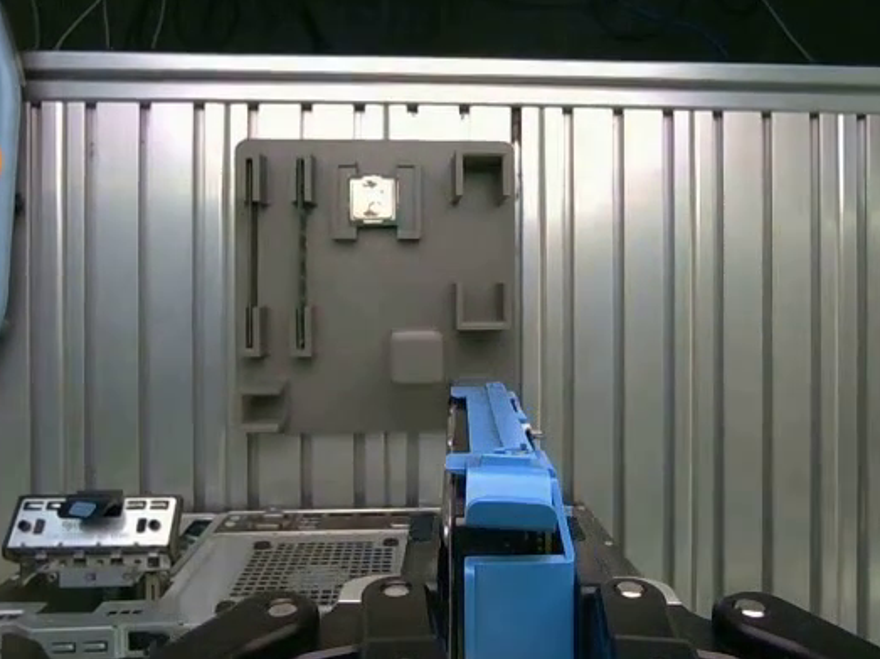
How far back from the lens is the grey parts holder? A rough figure will do. Reply in plain English. Answer: Depth: 0.49 m.
Hey, how wide's the grey parts holder? A rough figure will do. Reply in plain English. Answer: Something like 0.20 m.
